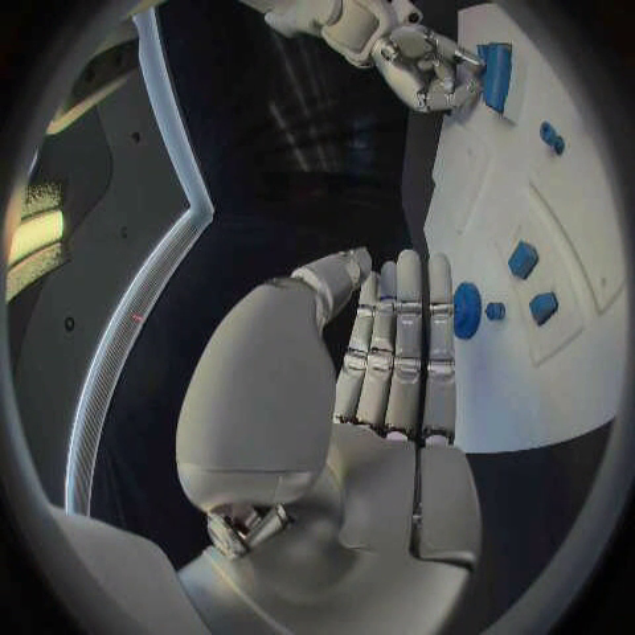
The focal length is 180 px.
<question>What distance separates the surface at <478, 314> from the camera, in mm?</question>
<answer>Approximately 177 mm</answer>
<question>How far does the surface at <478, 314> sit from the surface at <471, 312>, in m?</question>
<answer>Approximately 0.009 m</answer>
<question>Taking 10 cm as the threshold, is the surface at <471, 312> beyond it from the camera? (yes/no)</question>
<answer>Yes</answer>
